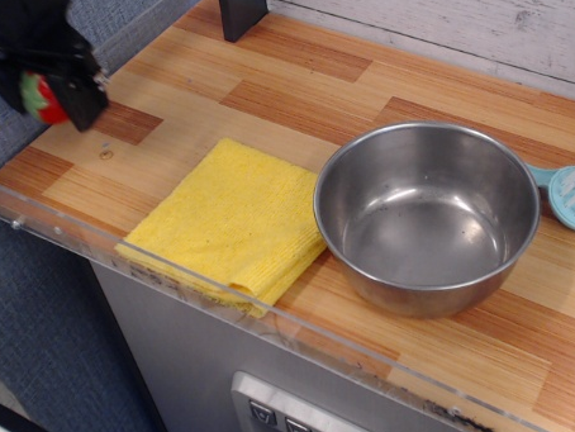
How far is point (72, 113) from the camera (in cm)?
45.4
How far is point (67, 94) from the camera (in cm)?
43.8
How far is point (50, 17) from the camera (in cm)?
43.9
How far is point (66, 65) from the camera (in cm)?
43.0
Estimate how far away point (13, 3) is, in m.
0.41
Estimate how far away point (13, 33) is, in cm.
42.0
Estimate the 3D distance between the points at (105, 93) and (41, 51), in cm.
5.3
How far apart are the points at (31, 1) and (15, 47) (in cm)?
2.7
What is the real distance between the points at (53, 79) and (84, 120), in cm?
3.7
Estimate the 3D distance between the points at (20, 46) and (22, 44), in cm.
0.1
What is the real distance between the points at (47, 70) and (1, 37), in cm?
3.1
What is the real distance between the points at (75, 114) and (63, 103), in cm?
1.0
